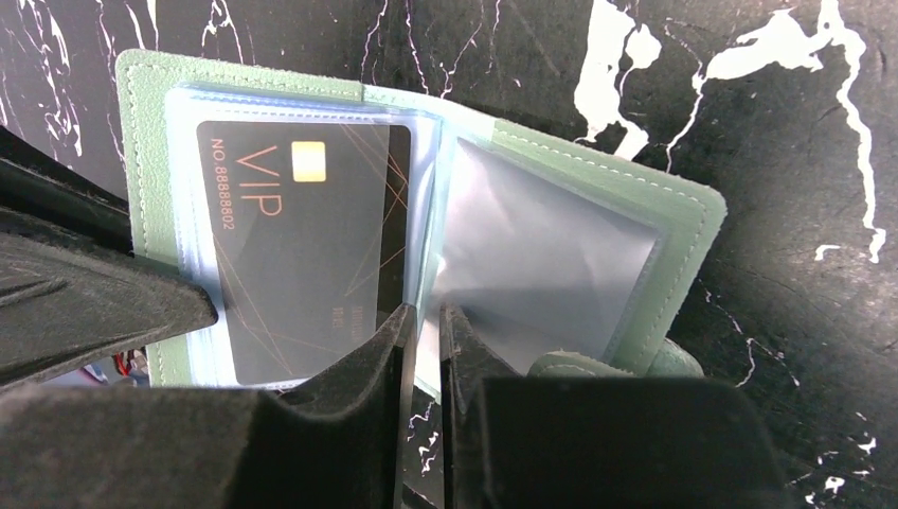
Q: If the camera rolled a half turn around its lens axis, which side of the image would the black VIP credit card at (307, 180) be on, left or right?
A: right
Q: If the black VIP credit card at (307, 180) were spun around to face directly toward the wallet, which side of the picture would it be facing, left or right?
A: right
